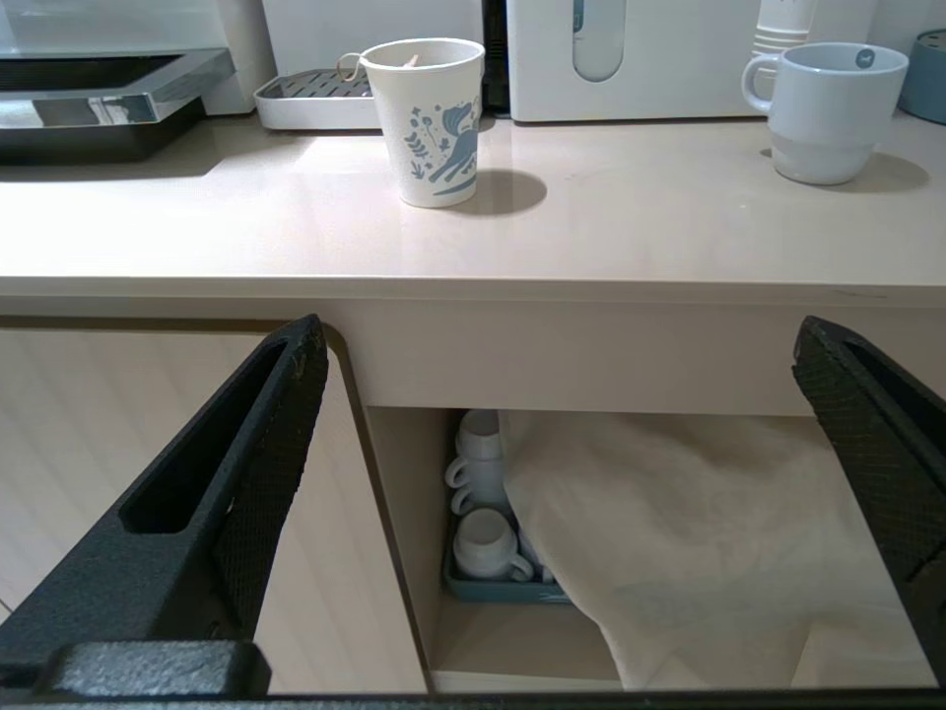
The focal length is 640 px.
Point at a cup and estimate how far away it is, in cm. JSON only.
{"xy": [839, 77], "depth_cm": 38.3}
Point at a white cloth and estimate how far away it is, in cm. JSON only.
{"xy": [690, 516], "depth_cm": 64.6}
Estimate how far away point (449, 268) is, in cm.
36.3
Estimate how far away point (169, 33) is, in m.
0.536
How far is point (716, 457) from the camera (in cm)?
65.0
